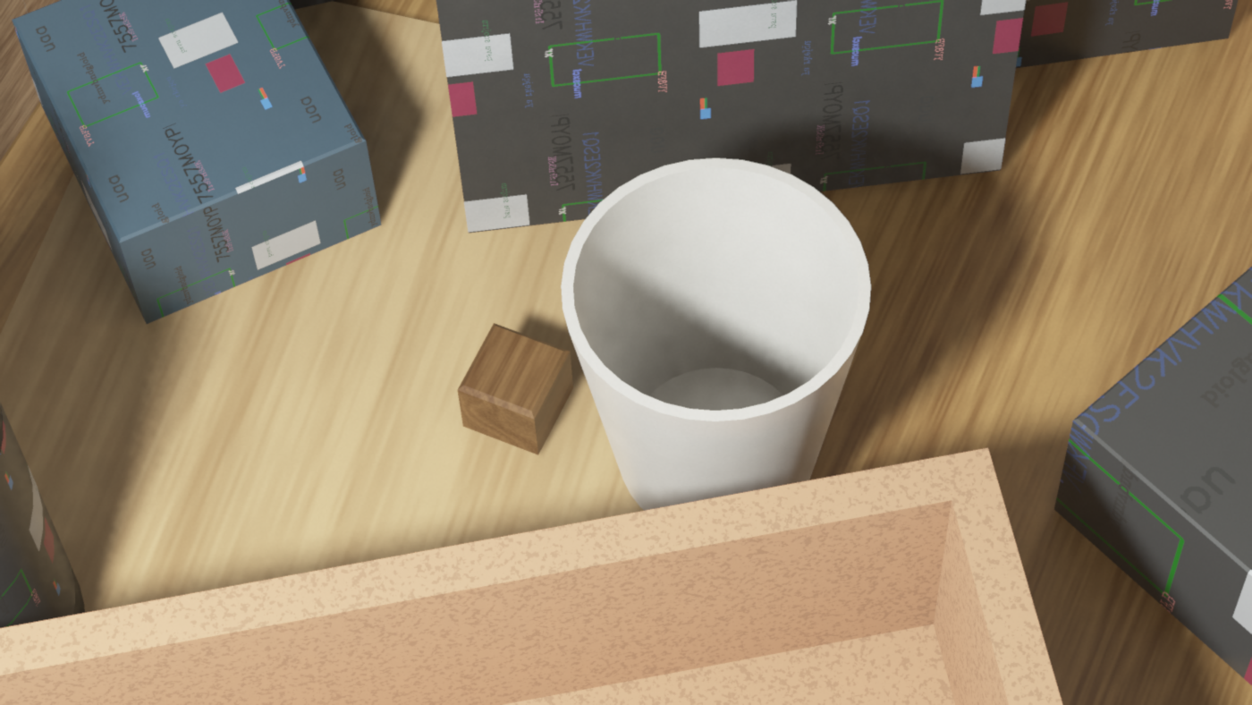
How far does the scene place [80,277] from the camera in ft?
2.79

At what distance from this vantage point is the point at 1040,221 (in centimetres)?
85.3

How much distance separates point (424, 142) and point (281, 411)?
0.326ft

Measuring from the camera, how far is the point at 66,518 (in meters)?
0.81

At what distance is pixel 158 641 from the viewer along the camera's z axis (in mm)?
709

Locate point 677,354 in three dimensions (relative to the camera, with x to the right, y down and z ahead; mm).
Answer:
(14, 1, 815)

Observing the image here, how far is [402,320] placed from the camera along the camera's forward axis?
2.753 ft

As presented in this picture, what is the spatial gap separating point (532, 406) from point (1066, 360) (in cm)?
15.5

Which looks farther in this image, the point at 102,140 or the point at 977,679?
the point at 102,140

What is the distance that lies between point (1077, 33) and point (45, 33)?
304 millimetres

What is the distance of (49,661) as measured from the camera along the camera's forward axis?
2.321ft

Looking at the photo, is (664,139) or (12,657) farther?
(664,139)

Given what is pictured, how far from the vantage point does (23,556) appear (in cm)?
72.9

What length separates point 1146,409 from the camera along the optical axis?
760 mm

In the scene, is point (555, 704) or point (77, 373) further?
point (77, 373)

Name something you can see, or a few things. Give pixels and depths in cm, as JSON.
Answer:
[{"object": "cup", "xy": [714, 326], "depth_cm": 80.9}, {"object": "box", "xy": [199, 139], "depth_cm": 81.8}]

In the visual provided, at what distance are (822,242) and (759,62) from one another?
66 mm

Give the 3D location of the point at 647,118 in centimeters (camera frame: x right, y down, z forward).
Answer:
(0.6, -6.5, 81.4)
